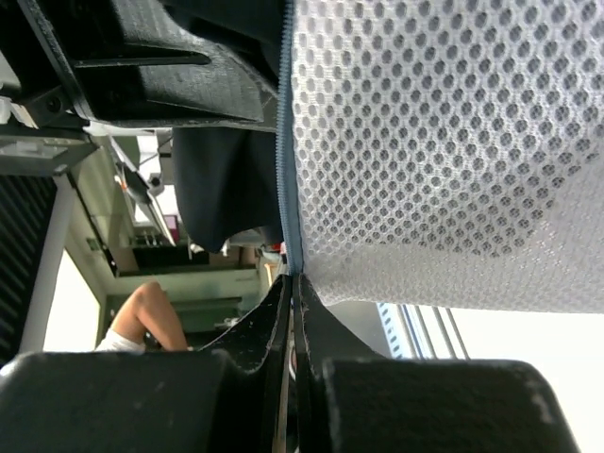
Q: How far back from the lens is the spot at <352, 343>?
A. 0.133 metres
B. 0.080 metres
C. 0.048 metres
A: B. 0.080 metres
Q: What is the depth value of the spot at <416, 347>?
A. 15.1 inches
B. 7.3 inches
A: A. 15.1 inches
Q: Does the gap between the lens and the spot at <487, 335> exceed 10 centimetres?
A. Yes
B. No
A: A. Yes
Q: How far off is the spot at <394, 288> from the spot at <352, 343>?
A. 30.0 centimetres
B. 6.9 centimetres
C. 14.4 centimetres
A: B. 6.9 centimetres
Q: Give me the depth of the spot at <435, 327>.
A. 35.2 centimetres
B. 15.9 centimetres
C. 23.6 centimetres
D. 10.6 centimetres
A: A. 35.2 centimetres
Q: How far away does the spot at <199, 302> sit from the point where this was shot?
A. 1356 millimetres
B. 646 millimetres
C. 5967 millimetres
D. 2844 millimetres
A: C. 5967 millimetres
